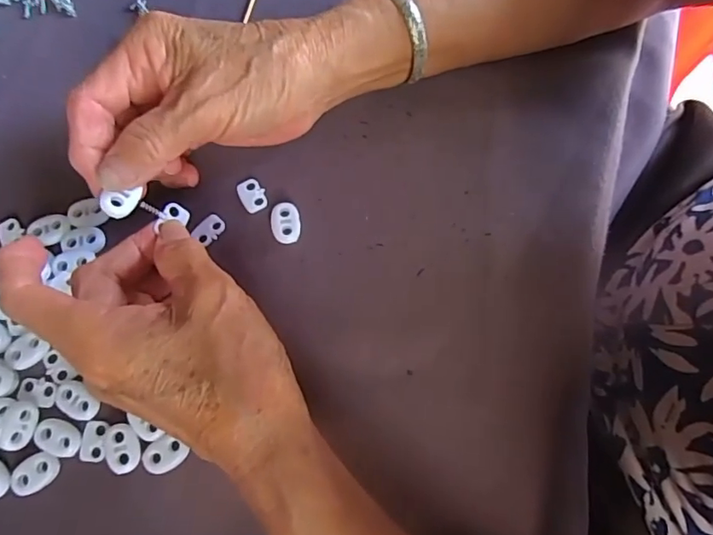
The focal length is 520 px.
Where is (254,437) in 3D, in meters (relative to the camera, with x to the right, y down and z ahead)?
(-0.037, 0.061, 0.185)

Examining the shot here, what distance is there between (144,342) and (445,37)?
204 mm

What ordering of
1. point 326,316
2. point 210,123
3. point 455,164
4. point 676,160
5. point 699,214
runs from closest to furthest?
point 210,123
point 326,316
point 455,164
point 699,214
point 676,160

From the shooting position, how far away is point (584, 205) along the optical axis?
0.290 meters

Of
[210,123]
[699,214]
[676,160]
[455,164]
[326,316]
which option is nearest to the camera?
[210,123]

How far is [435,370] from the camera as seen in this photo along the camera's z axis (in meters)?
0.261

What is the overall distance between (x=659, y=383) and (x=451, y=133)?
18.0 centimetres

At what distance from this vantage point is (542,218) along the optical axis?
0.934 feet

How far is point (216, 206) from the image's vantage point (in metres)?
0.278

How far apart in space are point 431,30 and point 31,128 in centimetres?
23.1

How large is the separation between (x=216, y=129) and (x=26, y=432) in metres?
0.169

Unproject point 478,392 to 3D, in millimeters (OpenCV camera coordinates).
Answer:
(60, 61, 259)

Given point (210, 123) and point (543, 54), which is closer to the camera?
point (210, 123)

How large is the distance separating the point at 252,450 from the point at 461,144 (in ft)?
0.656

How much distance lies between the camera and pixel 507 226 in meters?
0.283

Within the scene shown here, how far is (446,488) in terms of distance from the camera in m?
0.240

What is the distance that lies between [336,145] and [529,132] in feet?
0.360

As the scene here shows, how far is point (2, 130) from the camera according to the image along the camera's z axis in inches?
11.33

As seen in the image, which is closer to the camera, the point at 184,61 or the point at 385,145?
the point at 184,61

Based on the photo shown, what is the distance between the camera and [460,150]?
0.970ft

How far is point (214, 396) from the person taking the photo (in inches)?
7.29

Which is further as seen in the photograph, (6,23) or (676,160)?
(676,160)

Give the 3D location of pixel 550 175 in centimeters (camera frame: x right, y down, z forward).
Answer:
(10.7, -5.1, 29.4)
